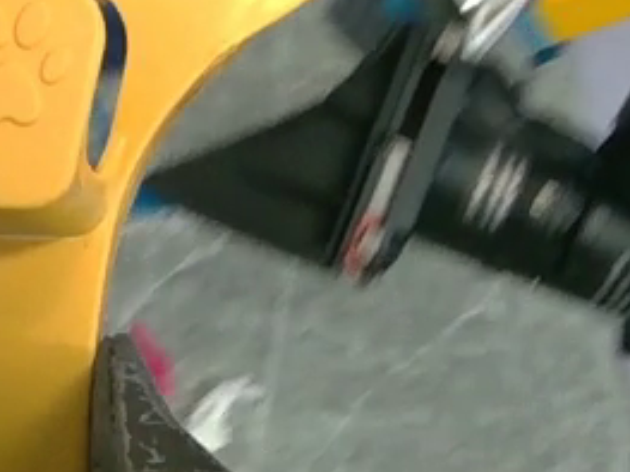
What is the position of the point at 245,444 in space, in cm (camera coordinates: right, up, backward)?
(-4.3, -12.2, -61.2)

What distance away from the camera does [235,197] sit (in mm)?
416

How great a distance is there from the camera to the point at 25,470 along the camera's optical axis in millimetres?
125

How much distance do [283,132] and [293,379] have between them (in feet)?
0.871

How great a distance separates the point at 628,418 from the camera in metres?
0.932

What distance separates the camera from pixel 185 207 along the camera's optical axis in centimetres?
41.7

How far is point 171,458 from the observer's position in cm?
9.6

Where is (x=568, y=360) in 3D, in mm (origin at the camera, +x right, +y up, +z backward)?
(195, -99, -888)

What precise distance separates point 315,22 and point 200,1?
0.634 m

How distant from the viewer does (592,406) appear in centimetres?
89.5

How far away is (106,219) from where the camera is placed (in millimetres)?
124

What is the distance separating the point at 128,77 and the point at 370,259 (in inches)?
10.92

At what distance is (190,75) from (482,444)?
2.243 ft

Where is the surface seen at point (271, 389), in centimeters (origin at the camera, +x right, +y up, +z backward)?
(-2.9, -9.3, -63.7)

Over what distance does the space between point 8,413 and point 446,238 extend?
0.307m

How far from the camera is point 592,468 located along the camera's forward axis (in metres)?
0.874

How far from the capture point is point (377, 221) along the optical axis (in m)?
0.398
